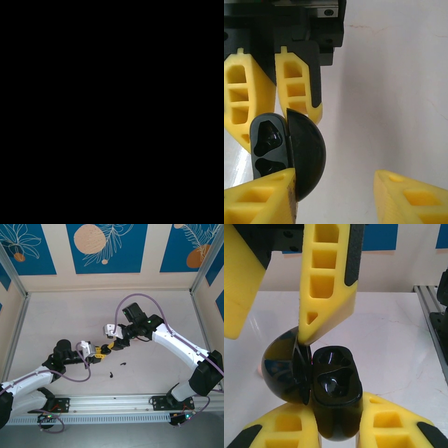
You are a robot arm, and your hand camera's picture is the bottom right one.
sensor-to-glossy black charging case seen at 336,382 distance (centimeters): 8
which nearer the spot at pixel 362,235 vs the spot at pixel 245,244: spot at pixel 362,235
lens-to-spot at pixel 269,309 distance (centimeters): 60
